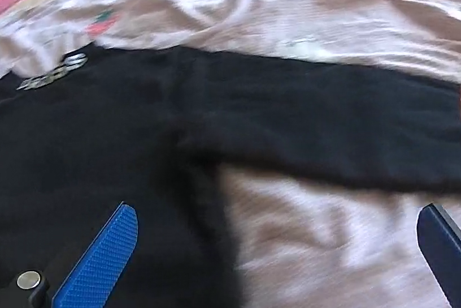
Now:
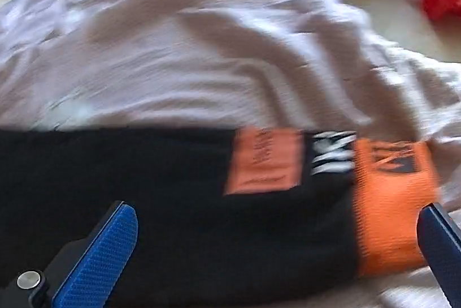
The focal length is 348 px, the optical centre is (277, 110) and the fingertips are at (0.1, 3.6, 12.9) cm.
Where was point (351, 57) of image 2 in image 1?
out of view
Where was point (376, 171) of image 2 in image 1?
out of view
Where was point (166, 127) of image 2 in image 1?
[406, 73]
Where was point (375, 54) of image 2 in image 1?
out of view
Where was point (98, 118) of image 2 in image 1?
[341, 58]
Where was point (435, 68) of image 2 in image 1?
out of view
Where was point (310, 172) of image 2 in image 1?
out of view
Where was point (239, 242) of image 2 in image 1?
out of view
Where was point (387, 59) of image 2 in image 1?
out of view
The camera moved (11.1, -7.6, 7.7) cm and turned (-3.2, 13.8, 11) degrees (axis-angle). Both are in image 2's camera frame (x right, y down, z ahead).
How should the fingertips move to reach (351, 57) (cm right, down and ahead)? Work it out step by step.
In image 1: out of view, so can't triangulate
Estimated depth ≈ 24.3 cm
Right of the camera ≈ 5.3 cm
Down from the camera ≈ -3.8 cm
Offset = (right, down, depth) - fingertips = (5.3, -3.8, 24.3) - (0.1, 3.6, 12.9) = (5.2, -7.4, 11.4) cm
Is that point where the fingertips would close? no
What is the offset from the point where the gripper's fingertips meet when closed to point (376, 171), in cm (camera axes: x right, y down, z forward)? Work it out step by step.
In image 1: out of view, so can't triangulate
Estimated depth ≈ 19.2 cm
Right of the camera ≈ 5.7 cm
Down from the camera ≈ 3.5 cm
Offset = (right, down, depth) - fingertips = (5.7, 3.5, 19.2) - (0.1, 3.6, 12.9) = (5.6, -0.1, 6.3) cm
Is that point where the fingertips would close? no
